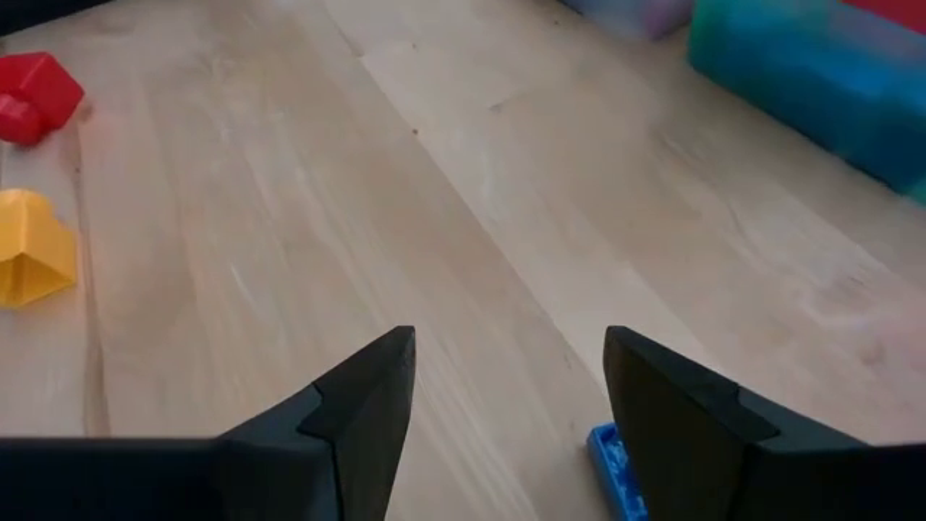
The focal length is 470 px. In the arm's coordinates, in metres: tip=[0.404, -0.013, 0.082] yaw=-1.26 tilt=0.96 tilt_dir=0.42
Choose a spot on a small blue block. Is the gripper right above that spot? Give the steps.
Small blue block: at (605, 443)
Spot straight below the gripper: (529, 437)
Offset right in the image ≈ 0.028 m
Offset up in the image ≈ -0.006 m
Image right, in the arm's axes = (cos(yaw), sin(yaw)) = (cos(-1.26), sin(-1.26)) = (0.306, -0.952)
Image up, in the arm's axes = (-sin(yaw), cos(yaw)) = (0.952, 0.306)
Move = offset right * image right + offset up * image up = 0.028 * (0.306, -0.952) + (-0.006) * (0.952, 0.306) = (0.003, -0.028) m
New position = tip + move = (0.404, -0.013) + (0.003, -0.028) = (0.407, -0.041) m
Length of the move = sqrt(0.003^2 + (-0.028)^2) = 0.028 m
Lined up (within 0.02 m)? 0.028 >= 0.02, so no
